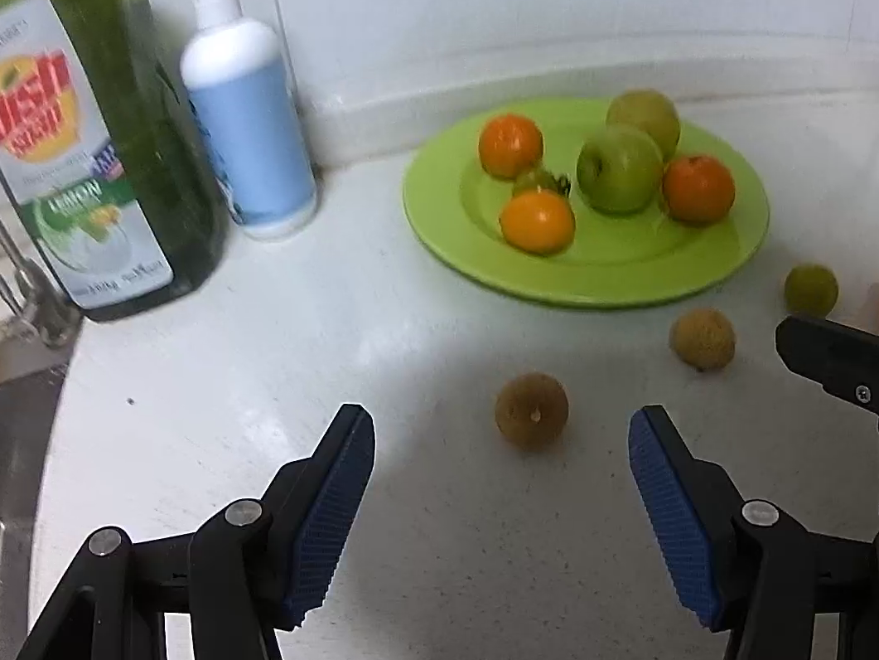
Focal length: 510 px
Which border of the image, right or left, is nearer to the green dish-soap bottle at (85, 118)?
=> left
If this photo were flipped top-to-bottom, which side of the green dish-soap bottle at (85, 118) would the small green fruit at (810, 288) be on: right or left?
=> right
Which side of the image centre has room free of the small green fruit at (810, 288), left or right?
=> left
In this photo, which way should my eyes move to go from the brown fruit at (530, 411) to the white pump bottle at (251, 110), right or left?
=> left
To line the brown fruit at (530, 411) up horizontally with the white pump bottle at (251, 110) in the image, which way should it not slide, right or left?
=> right
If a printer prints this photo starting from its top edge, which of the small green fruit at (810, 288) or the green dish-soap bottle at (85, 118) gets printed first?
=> the green dish-soap bottle
